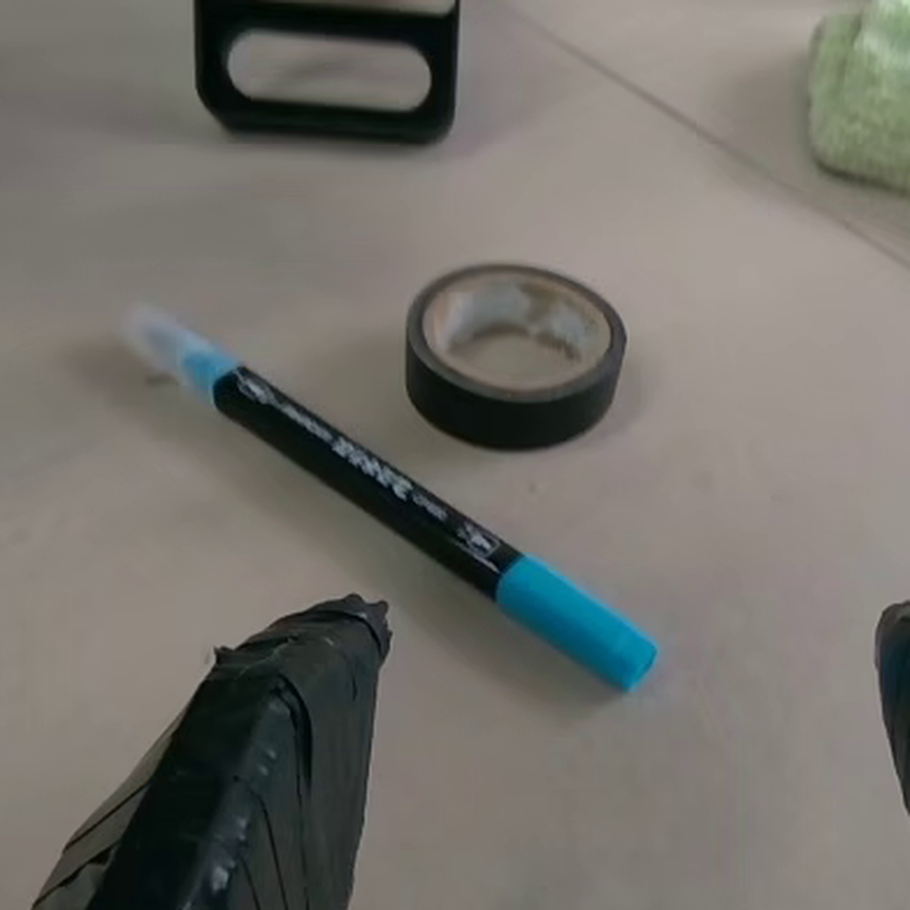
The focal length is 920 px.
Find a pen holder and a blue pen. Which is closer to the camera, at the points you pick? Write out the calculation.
Pen holder: at (247, 112), depth ~ 26.8 cm
Blue pen: at (551, 604), depth ~ 17.3 cm
Comparison: 17.3 < 26.8
Closer to the camera: blue pen
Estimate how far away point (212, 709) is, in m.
0.07
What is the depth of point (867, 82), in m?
0.29
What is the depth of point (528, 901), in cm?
14.6
